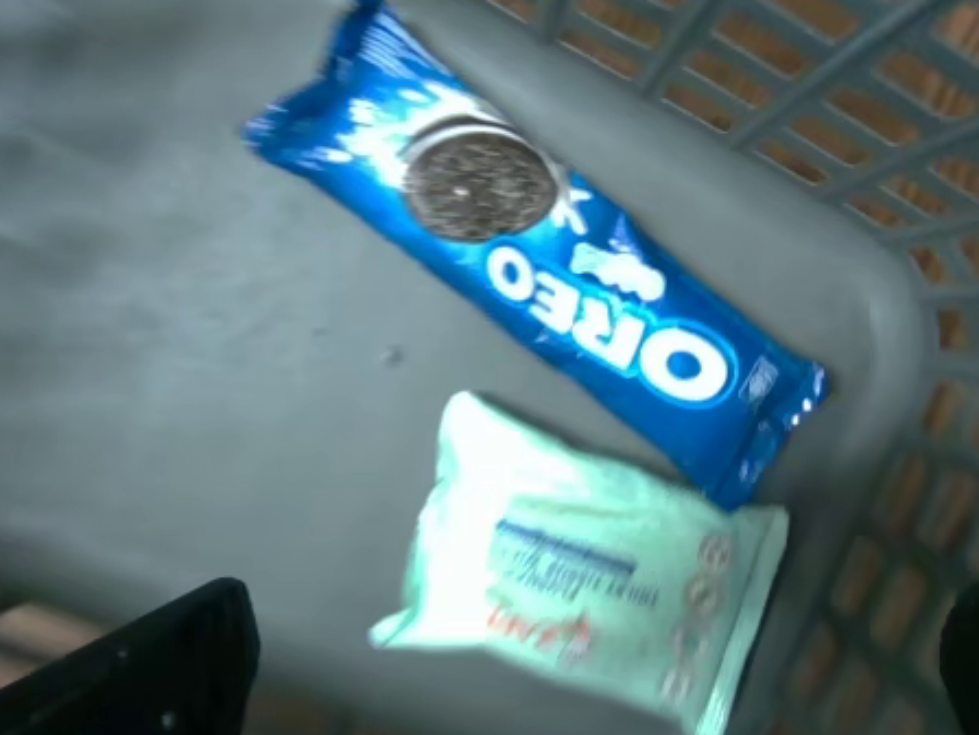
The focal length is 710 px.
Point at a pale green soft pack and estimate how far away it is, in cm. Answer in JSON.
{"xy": [582, 574], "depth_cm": 23.1}
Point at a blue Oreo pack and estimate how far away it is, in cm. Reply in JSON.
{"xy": [383, 132], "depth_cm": 21.1}
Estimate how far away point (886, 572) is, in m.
0.25
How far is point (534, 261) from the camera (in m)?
0.22
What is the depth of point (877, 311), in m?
0.27
